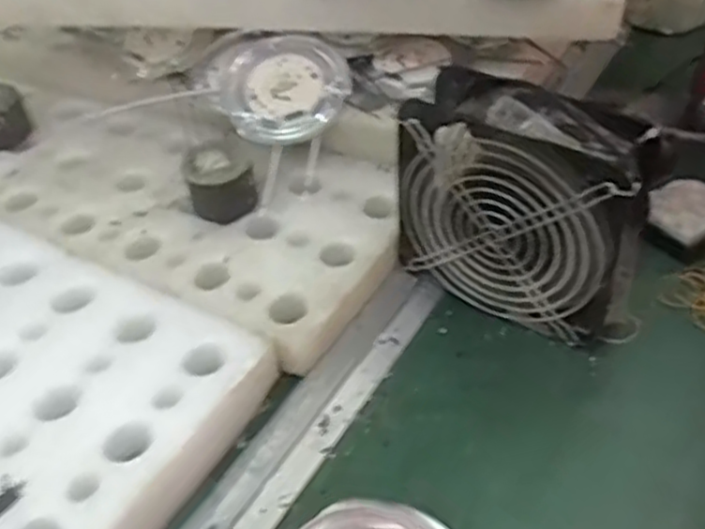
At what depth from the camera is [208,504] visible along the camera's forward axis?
42.8 cm

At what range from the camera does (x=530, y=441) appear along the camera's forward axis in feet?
1.479

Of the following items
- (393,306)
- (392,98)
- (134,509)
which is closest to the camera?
(134,509)

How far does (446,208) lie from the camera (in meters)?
0.475

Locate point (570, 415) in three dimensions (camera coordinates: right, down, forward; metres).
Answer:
(0.137, 0.095, 0.461)

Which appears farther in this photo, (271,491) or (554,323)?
(554,323)

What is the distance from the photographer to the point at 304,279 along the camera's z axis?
1.708 ft

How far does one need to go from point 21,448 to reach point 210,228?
0.217 metres

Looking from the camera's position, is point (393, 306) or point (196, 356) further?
point (393, 306)

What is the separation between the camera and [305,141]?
1.980 ft

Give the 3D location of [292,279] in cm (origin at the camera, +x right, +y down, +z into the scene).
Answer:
(-4.3, 1.0, 52.3)

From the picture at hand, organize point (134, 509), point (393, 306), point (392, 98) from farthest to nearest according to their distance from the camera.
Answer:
point (392, 98), point (393, 306), point (134, 509)

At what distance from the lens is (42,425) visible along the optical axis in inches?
17.29

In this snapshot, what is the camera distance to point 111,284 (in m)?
0.529

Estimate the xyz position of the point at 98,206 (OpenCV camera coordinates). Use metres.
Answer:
(-0.210, -0.048, 0.607)

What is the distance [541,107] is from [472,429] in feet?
0.657

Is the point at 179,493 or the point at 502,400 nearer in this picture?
the point at 179,493

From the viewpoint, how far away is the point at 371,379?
1.590 ft

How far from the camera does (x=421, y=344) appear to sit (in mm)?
507

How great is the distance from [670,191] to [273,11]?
33.9 centimetres

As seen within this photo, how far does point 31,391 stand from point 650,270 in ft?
1.410

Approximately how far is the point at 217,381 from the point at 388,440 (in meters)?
0.112

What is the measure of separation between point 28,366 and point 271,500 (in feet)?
0.609
